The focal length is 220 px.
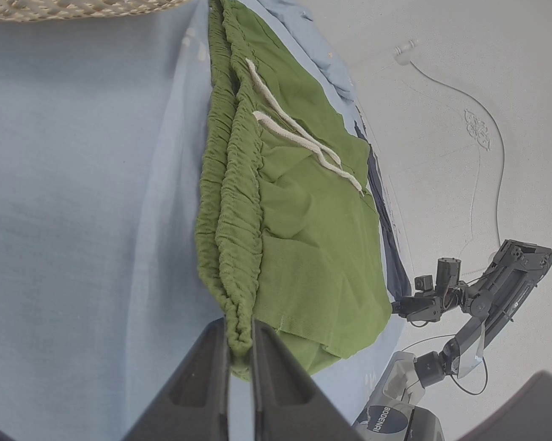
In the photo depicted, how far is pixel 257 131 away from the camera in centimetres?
15.1

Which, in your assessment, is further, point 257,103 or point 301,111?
point 301,111

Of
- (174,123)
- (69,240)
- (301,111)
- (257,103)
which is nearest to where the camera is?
(69,240)

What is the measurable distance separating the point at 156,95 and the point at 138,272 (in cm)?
10.6

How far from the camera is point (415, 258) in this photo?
935mm

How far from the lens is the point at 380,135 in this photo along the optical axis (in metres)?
1.124

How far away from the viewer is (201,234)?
106mm

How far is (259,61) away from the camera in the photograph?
191mm

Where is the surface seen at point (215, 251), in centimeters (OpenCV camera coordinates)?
(-3.0, 1.5, 10.5)

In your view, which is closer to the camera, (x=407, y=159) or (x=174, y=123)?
(x=174, y=123)

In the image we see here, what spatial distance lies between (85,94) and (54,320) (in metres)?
0.106

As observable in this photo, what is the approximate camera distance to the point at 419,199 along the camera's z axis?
0.961 metres

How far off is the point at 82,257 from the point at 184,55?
0.537 ft

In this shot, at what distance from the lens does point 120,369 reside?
0.065m

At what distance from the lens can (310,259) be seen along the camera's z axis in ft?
0.442

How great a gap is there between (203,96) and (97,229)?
0.403ft

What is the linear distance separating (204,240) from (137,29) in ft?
0.527

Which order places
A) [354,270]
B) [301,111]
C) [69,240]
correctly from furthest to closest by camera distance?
[301,111] > [354,270] > [69,240]

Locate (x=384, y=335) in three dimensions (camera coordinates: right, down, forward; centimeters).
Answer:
(23.9, 24.6, 42.8)

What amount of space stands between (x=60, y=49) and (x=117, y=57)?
0.036 metres

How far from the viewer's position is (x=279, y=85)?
210mm

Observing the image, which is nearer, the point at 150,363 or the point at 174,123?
the point at 150,363

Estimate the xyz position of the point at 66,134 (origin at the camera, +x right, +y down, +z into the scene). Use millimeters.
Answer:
(-91, -38, 65)
